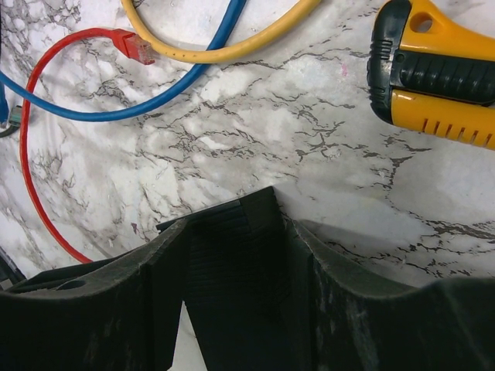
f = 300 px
- In a re-render with exponential distance fog, which would show stronger contrast, the yellow-and-black tool handle near 431,66 or the red plug near 131,45?
(1) the yellow-and-black tool handle
(2) the red plug
- 1
- With +z pointing forward from the camera, does the red plug near 131,45 have the greater z coordinate compared with the yellow-and-black tool handle near 431,66?
(1) yes
(2) no
- 1
- With only rightward moves allowed in the camera's view, which of the red plug near 131,45 or the yellow-and-black tool handle near 431,66 should be moved to close the gap between them?
(1) the red plug
(2) the yellow-and-black tool handle
- 1
- If the yellow-and-black tool handle near 431,66 and the red plug near 131,45 swapped places, which way would the red plug near 131,45 have to move across the image, right or left?
(1) right
(2) left
- 1
